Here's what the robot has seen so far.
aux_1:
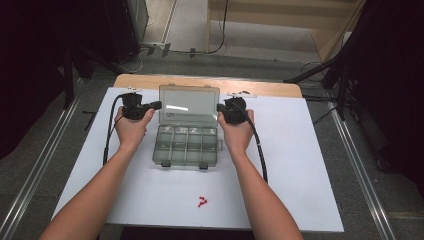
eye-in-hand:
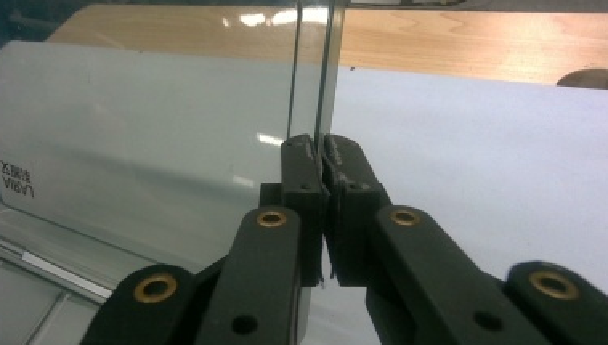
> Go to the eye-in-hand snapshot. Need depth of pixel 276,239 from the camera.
6.7cm
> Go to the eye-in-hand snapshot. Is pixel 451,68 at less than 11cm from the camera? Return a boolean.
false
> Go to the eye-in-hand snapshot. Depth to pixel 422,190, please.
18.6cm
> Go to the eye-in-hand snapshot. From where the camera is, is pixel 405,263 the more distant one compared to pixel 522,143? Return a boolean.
false
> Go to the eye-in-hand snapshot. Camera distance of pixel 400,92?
22.7cm
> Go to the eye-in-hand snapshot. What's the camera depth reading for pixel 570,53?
24.3cm
